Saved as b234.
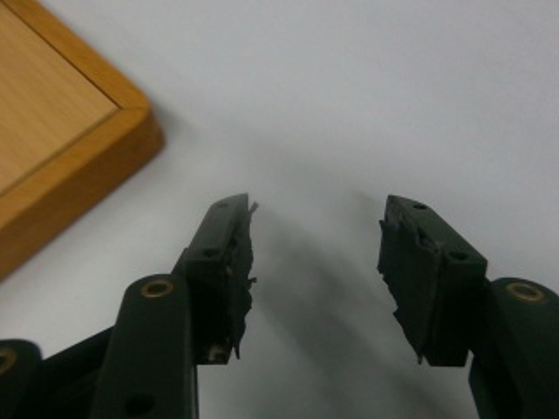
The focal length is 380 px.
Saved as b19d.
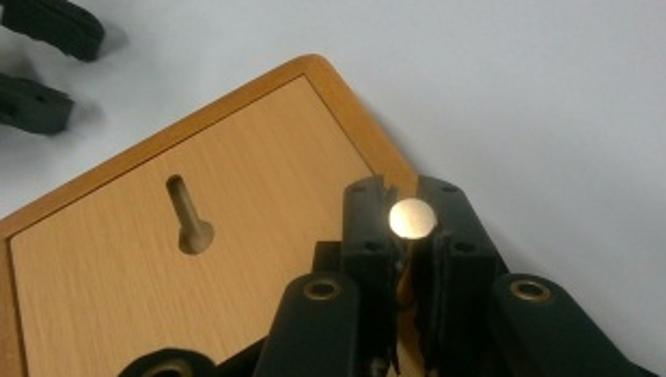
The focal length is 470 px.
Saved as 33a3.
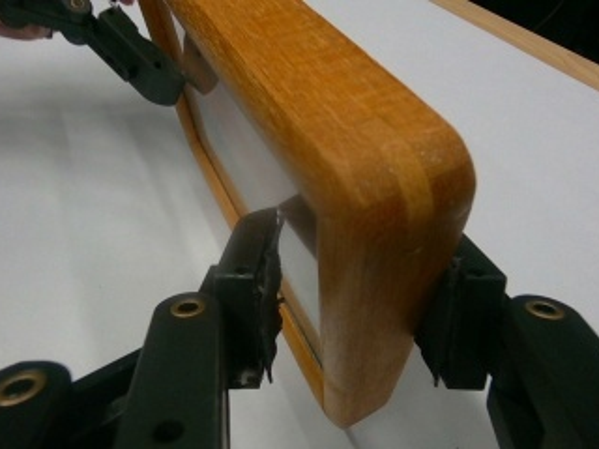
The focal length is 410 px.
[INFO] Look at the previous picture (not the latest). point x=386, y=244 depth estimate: 0.079m.
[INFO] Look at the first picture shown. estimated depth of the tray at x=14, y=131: 0.118m.
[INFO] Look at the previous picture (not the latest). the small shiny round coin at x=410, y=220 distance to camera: 0.085m.
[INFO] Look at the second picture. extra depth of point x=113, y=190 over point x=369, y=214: 0.042m.
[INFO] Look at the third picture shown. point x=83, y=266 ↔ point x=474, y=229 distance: 0.212m.
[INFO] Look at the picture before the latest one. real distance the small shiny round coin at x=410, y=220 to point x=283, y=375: 0.039m.
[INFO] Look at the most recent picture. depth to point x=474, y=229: 0.230m.
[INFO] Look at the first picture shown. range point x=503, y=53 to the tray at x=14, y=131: 0.189m.
